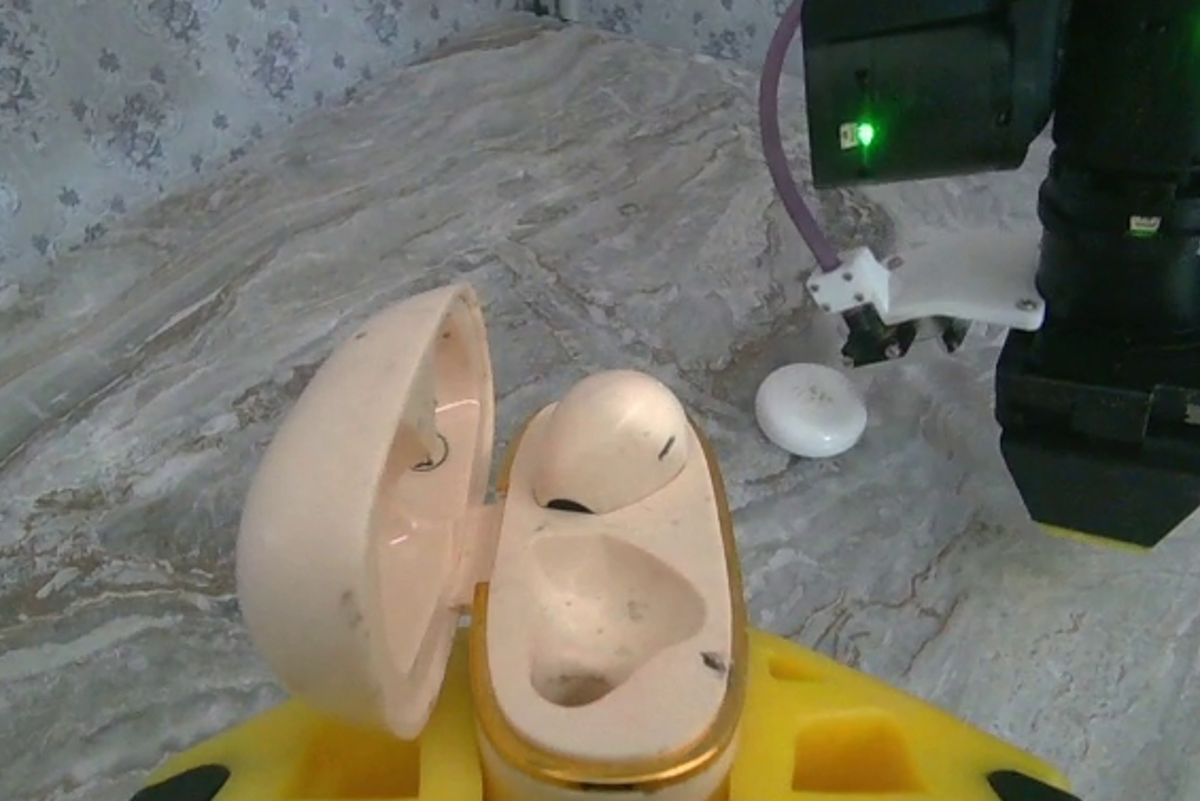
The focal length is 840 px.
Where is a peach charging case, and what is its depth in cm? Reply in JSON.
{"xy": [608, 625], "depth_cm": 7.0}
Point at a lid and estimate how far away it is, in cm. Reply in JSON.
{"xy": [362, 517], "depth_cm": 5.7}
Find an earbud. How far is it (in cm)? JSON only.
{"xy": [616, 434], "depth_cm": 8.1}
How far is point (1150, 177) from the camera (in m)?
0.226
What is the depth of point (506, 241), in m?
0.500
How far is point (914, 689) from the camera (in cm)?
29.6
